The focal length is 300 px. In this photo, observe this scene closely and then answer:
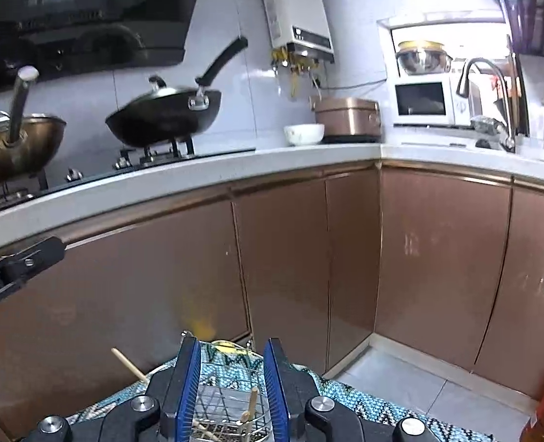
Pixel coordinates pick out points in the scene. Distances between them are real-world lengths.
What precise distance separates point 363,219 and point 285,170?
1.260ft

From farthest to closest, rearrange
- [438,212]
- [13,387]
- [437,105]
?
[437,105]
[438,212]
[13,387]

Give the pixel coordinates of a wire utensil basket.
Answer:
(225,406)

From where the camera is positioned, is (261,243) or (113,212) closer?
(113,212)

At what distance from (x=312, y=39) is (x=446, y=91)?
67.0 centimetres

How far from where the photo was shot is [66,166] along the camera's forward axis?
80.5cm

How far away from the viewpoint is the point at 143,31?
2.598ft

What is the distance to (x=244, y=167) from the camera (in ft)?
1.88

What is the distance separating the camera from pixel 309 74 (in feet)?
4.93

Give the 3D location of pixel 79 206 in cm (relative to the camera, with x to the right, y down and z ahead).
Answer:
(-27.3, -3.0, 37.2)

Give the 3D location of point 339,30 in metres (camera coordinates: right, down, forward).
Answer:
(0.407, -1.084, 1.434)

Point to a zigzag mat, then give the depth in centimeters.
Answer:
(387, 416), 34.1 centimeters

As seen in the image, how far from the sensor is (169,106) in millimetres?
638

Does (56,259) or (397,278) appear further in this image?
(397,278)

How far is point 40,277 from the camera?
1.114 feet

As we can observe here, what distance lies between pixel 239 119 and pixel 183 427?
1292mm

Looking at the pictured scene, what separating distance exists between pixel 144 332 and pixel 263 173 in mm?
381

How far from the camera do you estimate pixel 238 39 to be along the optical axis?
528mm

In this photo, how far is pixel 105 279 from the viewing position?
16.28 inches
